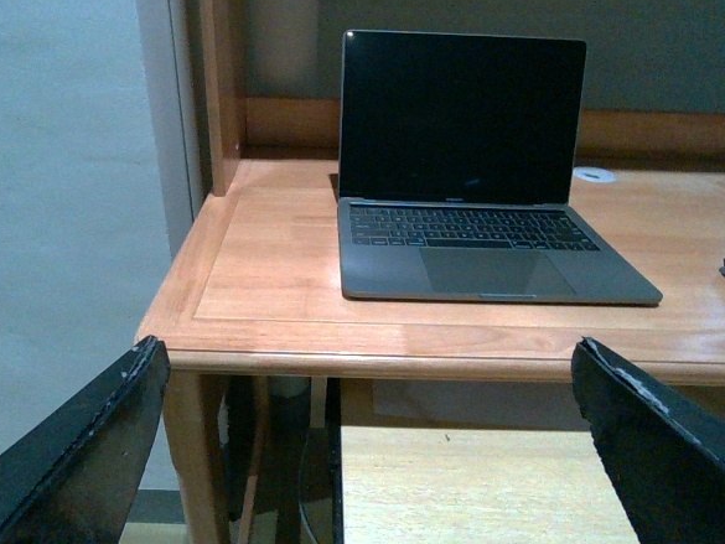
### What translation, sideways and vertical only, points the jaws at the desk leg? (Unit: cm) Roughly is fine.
Left by 12 cm, then down by 25 cm

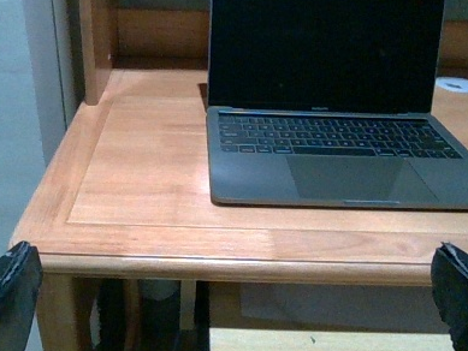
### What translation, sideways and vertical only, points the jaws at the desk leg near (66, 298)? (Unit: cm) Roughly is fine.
Left by 12 cm, then down by 25 cm

